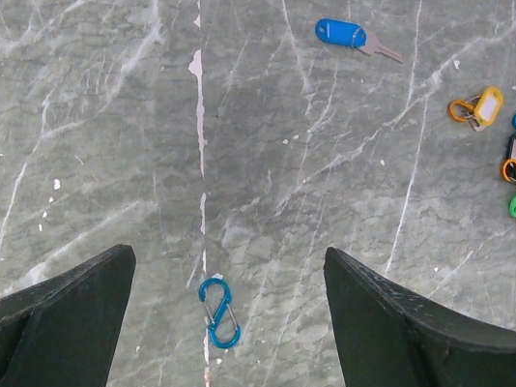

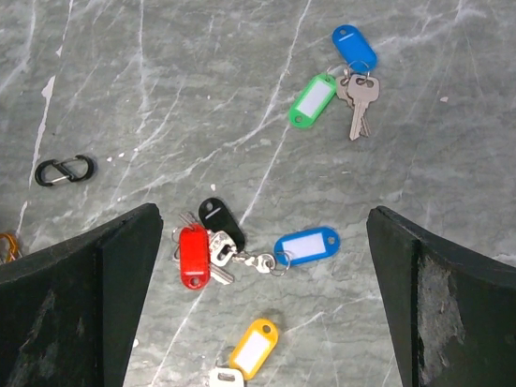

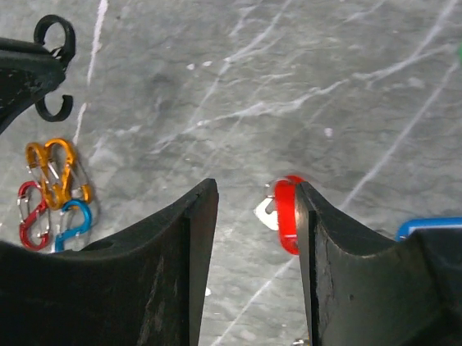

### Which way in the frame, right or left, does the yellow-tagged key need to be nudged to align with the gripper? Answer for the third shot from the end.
left

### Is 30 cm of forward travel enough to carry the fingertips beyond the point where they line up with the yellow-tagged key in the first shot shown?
yes

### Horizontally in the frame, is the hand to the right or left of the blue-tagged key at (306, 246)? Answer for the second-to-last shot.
left

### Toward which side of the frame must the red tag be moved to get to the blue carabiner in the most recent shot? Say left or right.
left

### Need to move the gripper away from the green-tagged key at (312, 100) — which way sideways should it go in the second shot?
left

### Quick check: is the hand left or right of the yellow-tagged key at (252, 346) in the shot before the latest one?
right

